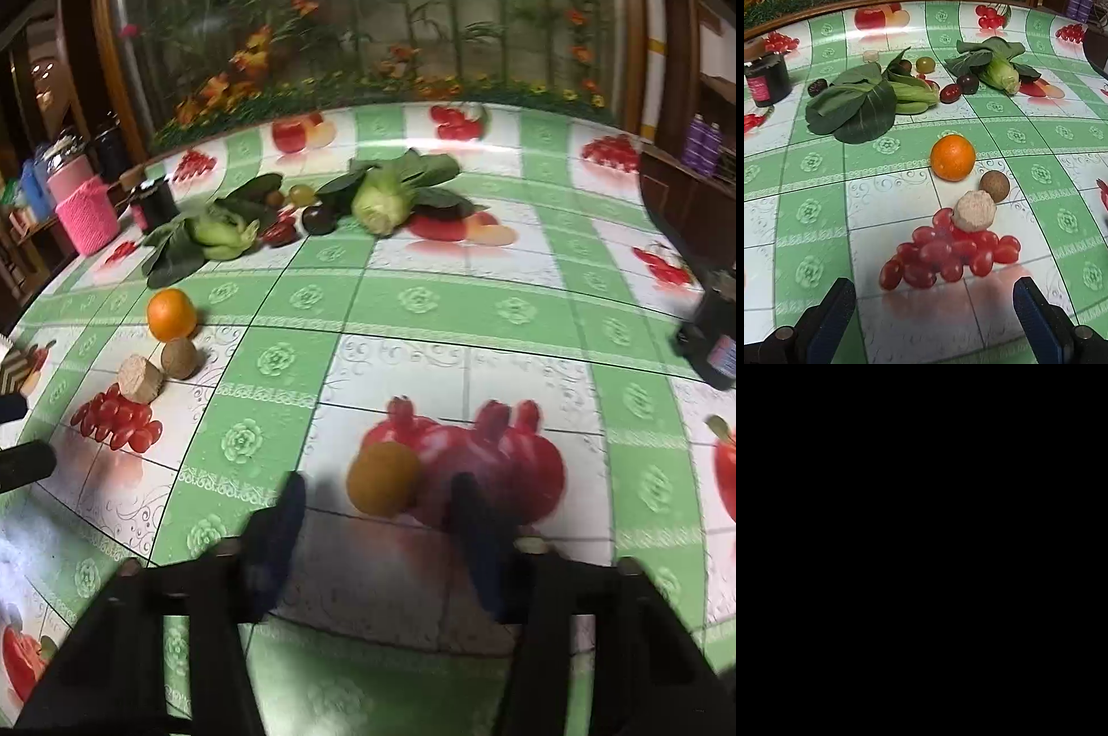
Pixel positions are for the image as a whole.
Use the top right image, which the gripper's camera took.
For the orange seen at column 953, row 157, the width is 33 millimeters.
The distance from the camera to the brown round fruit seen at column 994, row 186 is 174 millimeters.
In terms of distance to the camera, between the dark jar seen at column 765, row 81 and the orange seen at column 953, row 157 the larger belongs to the dark jar.
